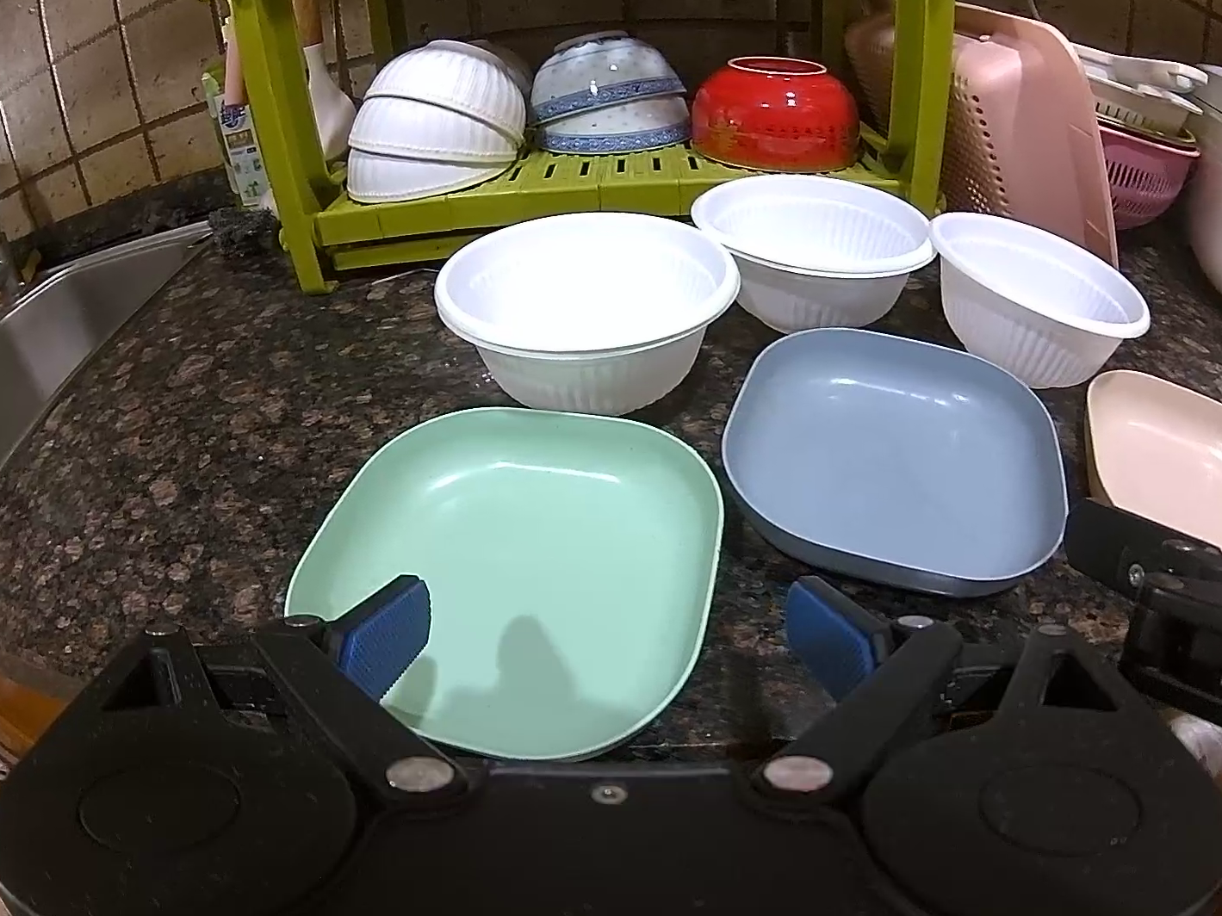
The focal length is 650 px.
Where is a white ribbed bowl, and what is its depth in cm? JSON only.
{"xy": [586, 318], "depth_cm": 30.9}
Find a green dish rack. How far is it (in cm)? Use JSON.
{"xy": [607, 185], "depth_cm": 36.7}
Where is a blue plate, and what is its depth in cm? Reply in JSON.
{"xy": [896, 461], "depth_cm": 24.7}
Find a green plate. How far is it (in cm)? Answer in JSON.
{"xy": [513, 572], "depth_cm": 21.7}
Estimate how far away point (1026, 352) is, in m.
0.248
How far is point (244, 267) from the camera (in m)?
0.479
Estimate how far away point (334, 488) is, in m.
0.260
